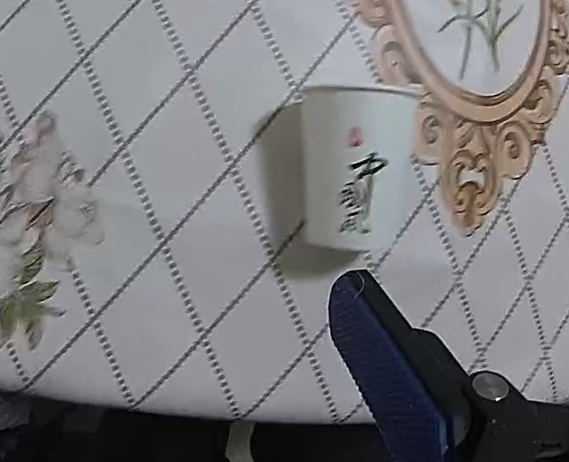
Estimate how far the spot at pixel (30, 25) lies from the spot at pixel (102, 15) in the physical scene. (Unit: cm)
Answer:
5.0 centimeters
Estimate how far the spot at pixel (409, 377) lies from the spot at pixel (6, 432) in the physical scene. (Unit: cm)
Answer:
101.3 centimeters
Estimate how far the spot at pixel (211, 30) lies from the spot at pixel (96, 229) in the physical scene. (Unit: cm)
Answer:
14.9 centimeters
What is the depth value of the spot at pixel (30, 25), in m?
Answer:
0.303 meters
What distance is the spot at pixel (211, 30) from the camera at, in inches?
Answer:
13.0 inches
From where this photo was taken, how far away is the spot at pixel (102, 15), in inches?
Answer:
12.3 inches
